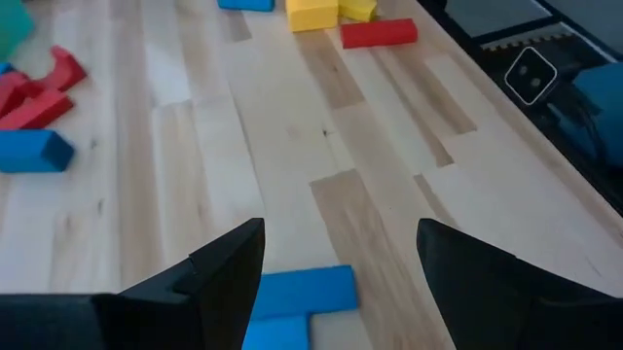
In the picture, would the blue block at pixel x=35, y=151 be moved right or left to get to the red block at pixel x=394, y=32?
(A) left
(B) right
(B)
Seen in this image, does the yellow block at pixel x=314, y=16 lie right or left of the gripper?
(A) right
(B) left
(B)
Does a forward move of 22 inches leave the gripper's fingertips short of the yellow block at pixel x=314, y=16?
(A) No
(B) Yes
(A)
Moving 30 inches along the pointing direction, do the gripper's fingertips overshoot the red block at pixel x=394, y=32?
(A) Yes
(B) No
(A)
with the blue block at pixel x=35, y=151 as reference, is the yellow block at pixel x=314, y=16 up or down in the image
(A) down
(B) up
(B)
The red block at pixel x=394, y=32 won't move. To reach it, does the blue block at pixel x=35, y=151 go up or down in the image?
(A) up
(B) down
(A)
